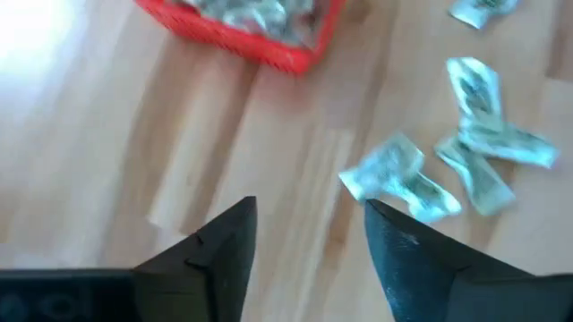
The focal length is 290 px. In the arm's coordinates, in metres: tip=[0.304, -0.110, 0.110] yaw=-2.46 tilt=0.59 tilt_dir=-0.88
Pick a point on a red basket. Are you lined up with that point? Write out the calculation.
Red basket: pixel (293, 59)
Where the gripper would land: (304, 225)
Gap right in the picture ≈ -0.007 m
Gap up in the picture ≈ 0.111 m
Picture right, in the arm's axes = (cos(yaw), sin(yaw)) = (cos(-2.46), sin(-2.46)) = (-0.777, -0.630)
Picture up, in the arm's axes = (-sin(yaw), cos(yaw)) = (0.630, -0.777)
Move = gap right × picture right + gap up × picture up = -0.007 × (-0.777, -0.630) + 0.111 × (0.630, -0.777) = (0.075, -0.082) m
Target = tip + move = (0.304, -0.110) + (0.075, -0.082) = (0.379, -0.192) m
Length of the move = √(0.075² + (-0.082)²) = 0.111 m
Lined up (within 0.02 m)? 0.111 ≥ 0.02, so no
